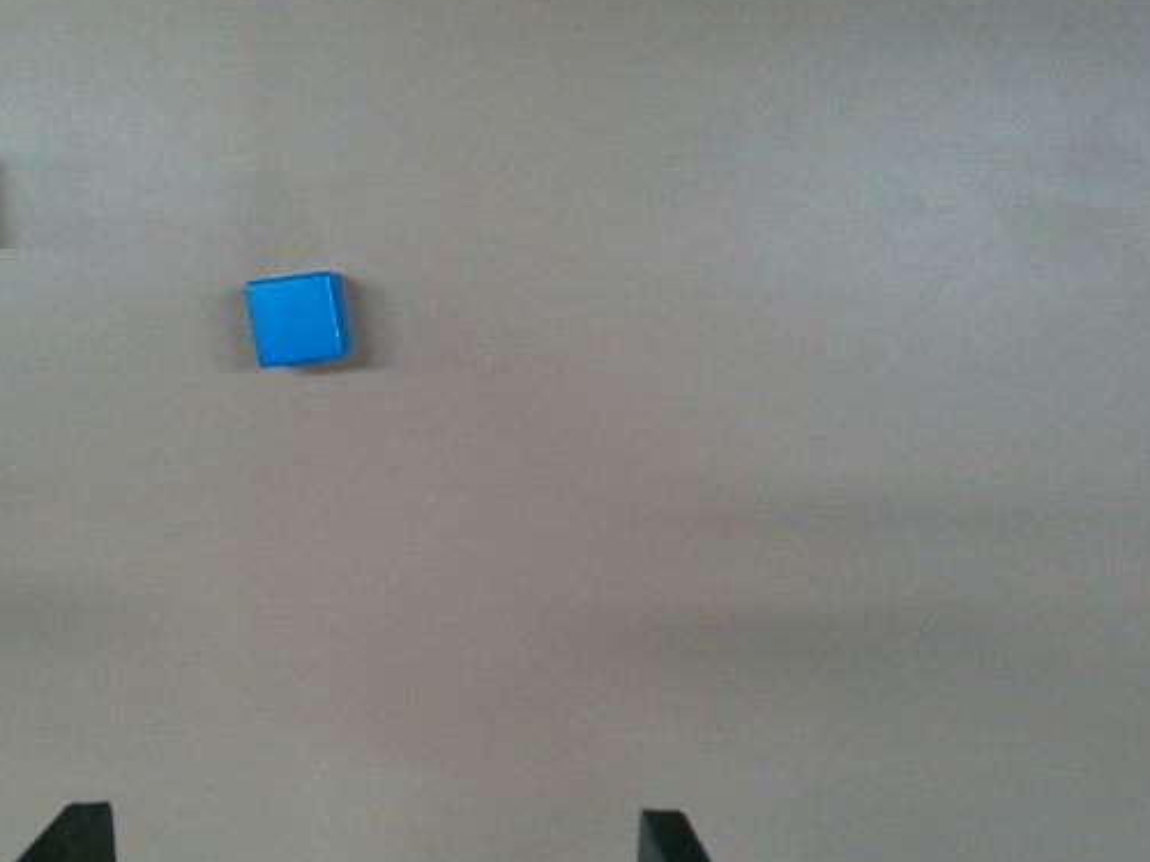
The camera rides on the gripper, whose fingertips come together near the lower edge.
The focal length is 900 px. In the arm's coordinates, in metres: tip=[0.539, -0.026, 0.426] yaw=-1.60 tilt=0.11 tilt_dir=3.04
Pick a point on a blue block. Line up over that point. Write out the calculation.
Blue block: at (298, 323)
Going straight down, the gripper lands at: (427, 454)
Offset right in the picture ~ -0.073 m
Offset up in the picture ~ 0.085 m
Picture right, in the arm's axes = (cos(yaw), sin(yaw)) = (cos(-1.60), sin(-1.60)) = (-0.029, -1.000)
Picture up, in the arm's axes = (-sin(yaw), cos(yaw)) = (1.000, -0.029)
Move = offset right * picture right + offset up * picture up = -0.073 * (-0.029, -1.000) + 0.085 * (1.000, -0.029) = (0.087, 0.071) m
New position = tip + move = (0.539, -0.026) + (0.087, 0.071) = (0.626, 0.045) m
Distance to move = sqrt(0.087**2 + 0.071**2) = 0.112 m
Lined up to begin with (within 0.02 m)? 0.112 >= 0.02, so no
